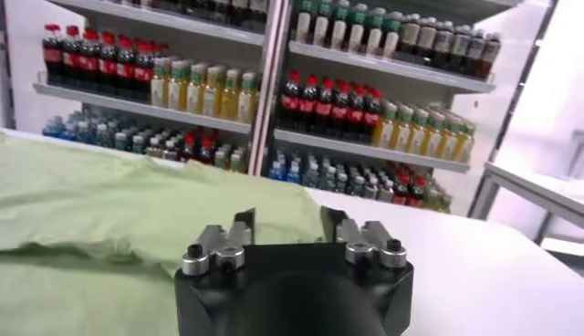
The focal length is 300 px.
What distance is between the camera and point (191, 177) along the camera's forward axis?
1.452ft

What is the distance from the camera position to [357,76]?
5.004ft

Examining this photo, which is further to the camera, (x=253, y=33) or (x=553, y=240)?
(x=553, y=240)

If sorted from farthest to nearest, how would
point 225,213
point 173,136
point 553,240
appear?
1. point 553,240
2. point 173,136
3. point 225,213

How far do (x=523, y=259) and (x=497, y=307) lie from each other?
156 millimetres

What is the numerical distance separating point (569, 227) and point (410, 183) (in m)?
1.59

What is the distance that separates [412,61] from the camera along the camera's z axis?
128.0cm

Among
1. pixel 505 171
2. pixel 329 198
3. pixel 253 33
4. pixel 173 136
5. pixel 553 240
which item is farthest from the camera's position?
pixel 553 240

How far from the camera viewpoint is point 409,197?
1.37 metres

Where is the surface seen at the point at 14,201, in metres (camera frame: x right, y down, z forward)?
(-0.281, 0.030, 0.300)

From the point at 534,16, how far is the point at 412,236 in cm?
125.7

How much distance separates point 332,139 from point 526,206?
5.507ft

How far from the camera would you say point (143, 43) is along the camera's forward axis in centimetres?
124.2

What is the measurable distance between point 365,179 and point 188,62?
93.6 cm

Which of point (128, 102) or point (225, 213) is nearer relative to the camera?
point (225, 213)

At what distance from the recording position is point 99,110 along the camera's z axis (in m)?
1.51

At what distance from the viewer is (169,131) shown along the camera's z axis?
1.48m

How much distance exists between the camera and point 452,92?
158.5cm

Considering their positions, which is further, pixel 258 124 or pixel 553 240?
pixel 553 240

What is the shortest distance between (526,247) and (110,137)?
4.764 feet

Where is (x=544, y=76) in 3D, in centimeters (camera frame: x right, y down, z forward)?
(150.6, -57.7, 181.6)

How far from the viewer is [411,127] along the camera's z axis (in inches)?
51.33

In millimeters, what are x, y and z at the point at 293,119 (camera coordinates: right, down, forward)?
(-9, -225, 1302)
